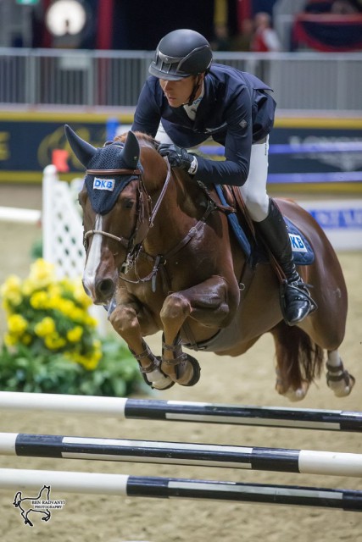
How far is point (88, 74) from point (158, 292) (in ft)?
73.2

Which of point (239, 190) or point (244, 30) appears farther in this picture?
point (244, 30)

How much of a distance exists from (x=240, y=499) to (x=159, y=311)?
0.97 meters

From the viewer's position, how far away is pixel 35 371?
42.7 ft

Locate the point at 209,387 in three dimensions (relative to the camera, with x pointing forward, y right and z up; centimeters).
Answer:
(1376, 23, -93)

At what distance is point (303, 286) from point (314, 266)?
796 millimetres

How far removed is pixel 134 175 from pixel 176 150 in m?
0.52

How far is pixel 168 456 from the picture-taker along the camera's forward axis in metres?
6.99

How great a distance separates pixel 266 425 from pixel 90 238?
154 cm

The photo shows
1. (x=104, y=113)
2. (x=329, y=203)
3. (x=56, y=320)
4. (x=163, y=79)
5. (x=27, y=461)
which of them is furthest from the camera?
(x=104, y=113)

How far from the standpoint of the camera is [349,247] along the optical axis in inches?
869

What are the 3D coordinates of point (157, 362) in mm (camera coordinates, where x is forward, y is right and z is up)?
(7578, -105, -405)

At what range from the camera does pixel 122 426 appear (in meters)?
12.4

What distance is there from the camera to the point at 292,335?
10094mm

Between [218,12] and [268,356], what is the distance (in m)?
21.5

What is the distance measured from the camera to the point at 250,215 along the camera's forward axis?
8117 millimetres

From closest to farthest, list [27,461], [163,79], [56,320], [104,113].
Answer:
[163,79] < [27,461] < [56,320] < [104,113]

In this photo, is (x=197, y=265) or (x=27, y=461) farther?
(x=27, y=461)

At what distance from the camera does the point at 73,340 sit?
13305mm

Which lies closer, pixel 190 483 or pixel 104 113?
pixel 190 483

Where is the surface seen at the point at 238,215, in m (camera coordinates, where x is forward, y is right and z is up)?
(8.17, 0.27, 0.26)

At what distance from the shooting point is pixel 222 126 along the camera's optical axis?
745 centimetres

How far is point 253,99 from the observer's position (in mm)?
7840
